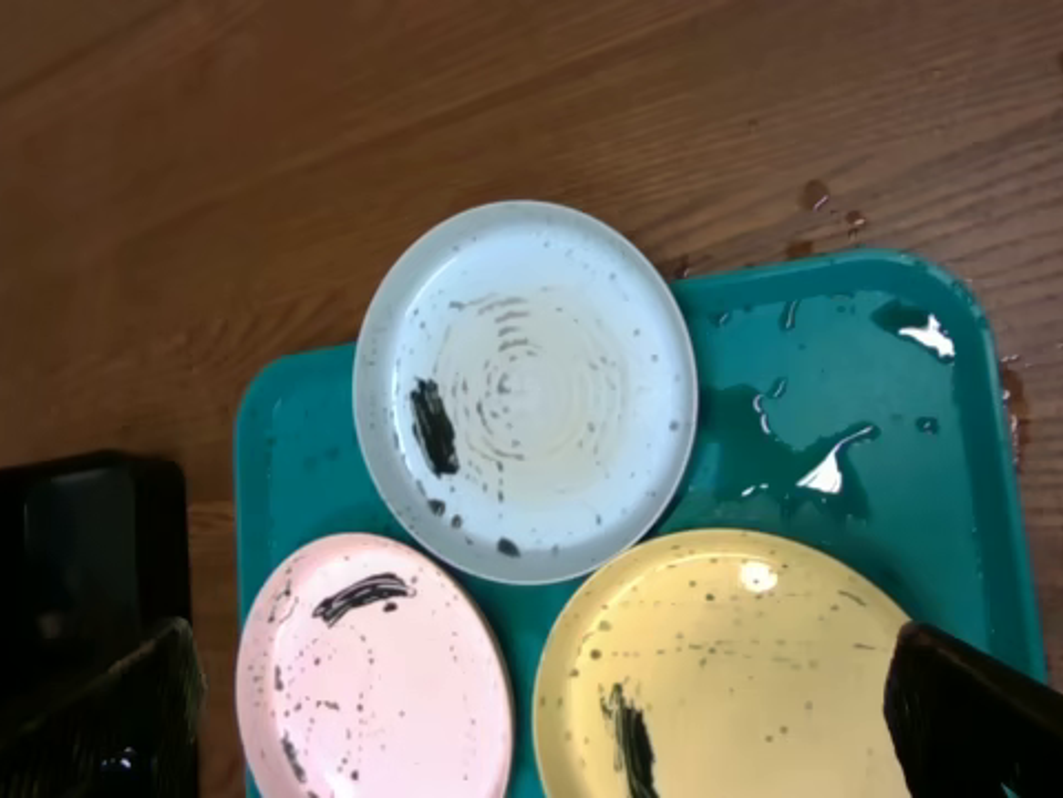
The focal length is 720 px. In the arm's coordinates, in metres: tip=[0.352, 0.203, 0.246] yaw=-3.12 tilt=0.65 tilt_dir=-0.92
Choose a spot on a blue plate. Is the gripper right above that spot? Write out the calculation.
Blue plate: pixel (530, 389)
Where the gripper would land: (771, 514)
Offset right in the image ≈ -0.116 m
Offset up in the image ≈ 0.060 m
Image right, in the arm's axes = (cos(yaw), sin(yaw)) = (cos(-3.12), sin(-3.12)) = (-1.000, -0.022)
Image up, in the arm's axes = (-sin(yaw), cos(yaw)) = (0.022, -1.000)
Move = offset right × image right + offset up × image up = -0.116 × (-1.000, -0.022) + 0.060 × (0.022, -1.000) = (0.117, -0.057) m
New position = tip + move = (0.352, 0.203) + (0.117, -0.057) = (0.469, 0.146) m
Length of the move = √(0.117² + (-0.057)²) = 0.130 m
Lined up (within 0.02 m)? 0.130 ≥ 0.02, so no
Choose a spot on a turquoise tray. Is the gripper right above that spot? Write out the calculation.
Turquoise tray: pixel (902, 422)
Where the gripper would land: (771, 514)
Offset right in the image ≈ 0.054 m
Offset up in the image ≈ 0.041 m
Image right, in the arm's axes = (cos(yaw), sin(yaw)) = (cos(-3.12), sin(-3.12)) = (-1.000, -0.022)
Image up, in the arm's axes = (-sin(yaw), cos(yaw)) = (0.022, -1.000)
Move = offset right × image right + offset up × image up = 0.054 × (-1.000, -0.022) + 0.041 × (0.022, -1.000) = (-0.053, -0.042) m
New position = tip + move = (0.352, 0.203) + (-0.053, -0.042) = (0.299, 0.161) m
Length of the move = √((-0.053)² + (-0.042)²) = 0.068 m
Lined up (within 0.02 m)? 0.068 ≥ 0.02, so no
